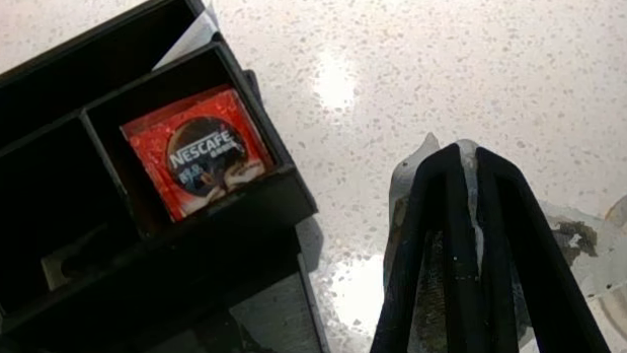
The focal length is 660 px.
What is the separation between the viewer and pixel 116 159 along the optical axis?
1.199ft

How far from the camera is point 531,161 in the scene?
41.6cm

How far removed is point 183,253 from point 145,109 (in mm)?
82

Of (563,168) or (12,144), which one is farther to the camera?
(563,168)

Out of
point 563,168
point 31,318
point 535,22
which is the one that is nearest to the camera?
point 31,318

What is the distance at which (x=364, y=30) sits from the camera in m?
0.482

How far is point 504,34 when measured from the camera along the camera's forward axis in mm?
466

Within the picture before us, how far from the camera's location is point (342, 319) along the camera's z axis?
38.8 centimetres

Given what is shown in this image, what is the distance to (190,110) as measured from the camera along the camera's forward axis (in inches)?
14.93

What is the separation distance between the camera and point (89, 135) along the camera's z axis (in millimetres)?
360

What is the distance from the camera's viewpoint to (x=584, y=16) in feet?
1.524

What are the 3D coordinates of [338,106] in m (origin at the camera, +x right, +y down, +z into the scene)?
(0.019, -0.048, 0.456)

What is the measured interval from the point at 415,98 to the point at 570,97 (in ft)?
0.352

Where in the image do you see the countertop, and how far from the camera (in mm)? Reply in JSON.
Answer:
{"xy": [472, 13], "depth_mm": 478}

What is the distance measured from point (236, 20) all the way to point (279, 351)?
247mm

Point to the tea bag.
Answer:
(592, 248)

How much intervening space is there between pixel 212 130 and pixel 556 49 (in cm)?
25.1

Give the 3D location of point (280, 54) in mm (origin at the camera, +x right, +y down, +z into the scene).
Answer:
(-22, -87, 481)

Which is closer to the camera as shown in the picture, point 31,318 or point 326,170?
point 31,318
